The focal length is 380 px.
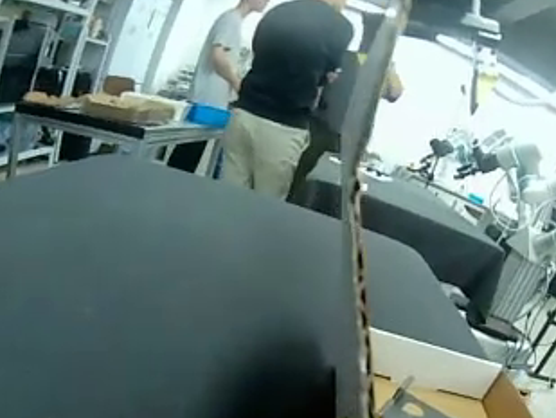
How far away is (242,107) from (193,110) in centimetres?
52.5

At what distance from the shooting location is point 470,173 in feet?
4.573

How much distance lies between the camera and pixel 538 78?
3705 millimetres

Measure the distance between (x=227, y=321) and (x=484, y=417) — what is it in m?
0.236

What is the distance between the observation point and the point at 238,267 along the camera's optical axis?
1.359ft

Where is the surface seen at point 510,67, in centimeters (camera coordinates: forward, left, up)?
(381.5, -267.5, 190.4)

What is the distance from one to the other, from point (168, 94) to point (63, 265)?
4517 mm

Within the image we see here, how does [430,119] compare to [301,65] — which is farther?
[430,119]

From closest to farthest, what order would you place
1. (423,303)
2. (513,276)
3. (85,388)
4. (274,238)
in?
(85,388)
(423,303)
(274,238)
(513,276)

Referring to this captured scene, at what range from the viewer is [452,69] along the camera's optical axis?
4113 mm

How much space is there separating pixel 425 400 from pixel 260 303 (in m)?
0.175

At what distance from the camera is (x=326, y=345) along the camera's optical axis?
310mm

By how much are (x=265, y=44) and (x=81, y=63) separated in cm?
259.9

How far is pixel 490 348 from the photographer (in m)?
1.490

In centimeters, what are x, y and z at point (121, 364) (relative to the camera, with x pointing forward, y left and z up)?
(22.1, 10.8, -9.5)

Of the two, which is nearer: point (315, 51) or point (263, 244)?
point (263, 244)

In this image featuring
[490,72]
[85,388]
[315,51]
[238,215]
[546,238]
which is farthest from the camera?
[546,238]

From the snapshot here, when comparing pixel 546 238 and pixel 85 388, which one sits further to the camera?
pixel 546 238

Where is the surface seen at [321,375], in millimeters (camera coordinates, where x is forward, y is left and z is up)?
(267, -31, -126)

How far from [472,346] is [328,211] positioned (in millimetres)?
825

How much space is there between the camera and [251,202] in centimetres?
68.5

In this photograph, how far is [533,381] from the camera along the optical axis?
1.675m

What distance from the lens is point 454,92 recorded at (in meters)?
4.164
